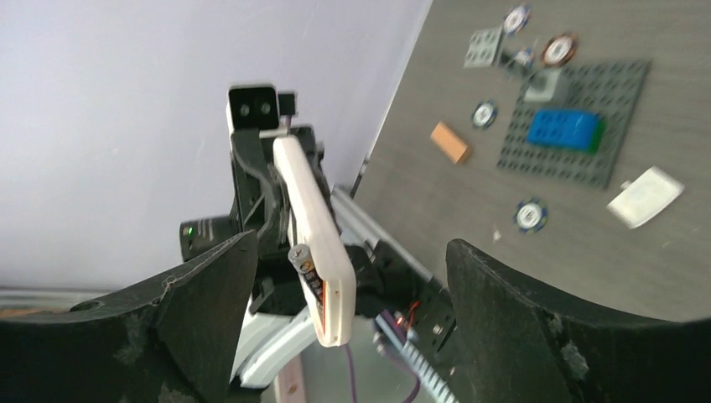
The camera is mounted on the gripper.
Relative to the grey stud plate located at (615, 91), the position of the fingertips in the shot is lower.
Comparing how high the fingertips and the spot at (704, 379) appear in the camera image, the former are higher.
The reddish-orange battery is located 1.0 inches from the end effector's fingertips.
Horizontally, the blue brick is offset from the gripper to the right.
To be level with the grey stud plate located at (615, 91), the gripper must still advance 9.0 inches.
